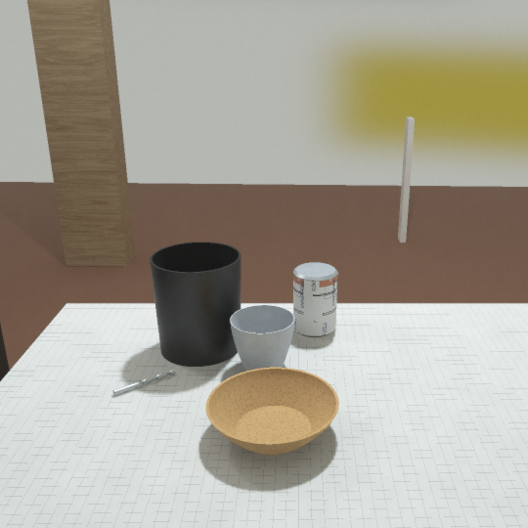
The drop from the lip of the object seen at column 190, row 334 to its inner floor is 0.153 metres.
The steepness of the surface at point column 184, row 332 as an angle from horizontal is 88 deg.
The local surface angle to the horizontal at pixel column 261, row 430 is 0 deg.
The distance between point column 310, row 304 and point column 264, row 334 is 0.153 metres.
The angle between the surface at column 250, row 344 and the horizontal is 80 deg.
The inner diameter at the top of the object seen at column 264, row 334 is 0.093 metres.
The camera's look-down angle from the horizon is 21 deg.
